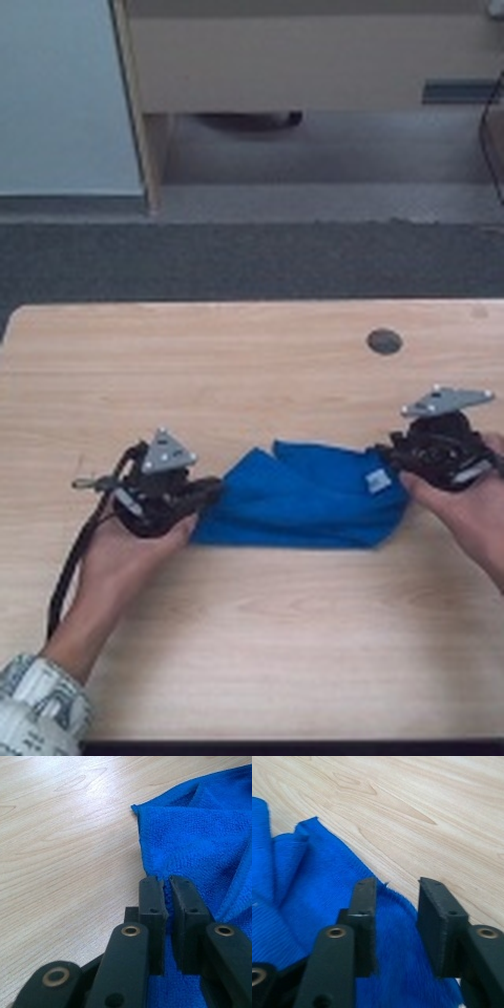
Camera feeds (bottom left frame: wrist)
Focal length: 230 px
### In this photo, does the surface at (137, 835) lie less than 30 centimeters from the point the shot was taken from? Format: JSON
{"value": true}

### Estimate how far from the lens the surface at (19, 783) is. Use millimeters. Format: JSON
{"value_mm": 220}

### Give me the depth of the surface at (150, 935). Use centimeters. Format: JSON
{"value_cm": 7.8}

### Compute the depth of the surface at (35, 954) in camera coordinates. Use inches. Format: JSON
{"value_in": 5.3}

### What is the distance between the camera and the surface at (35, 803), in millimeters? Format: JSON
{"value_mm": 205}

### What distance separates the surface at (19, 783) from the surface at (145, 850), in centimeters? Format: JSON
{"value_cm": 15.6}

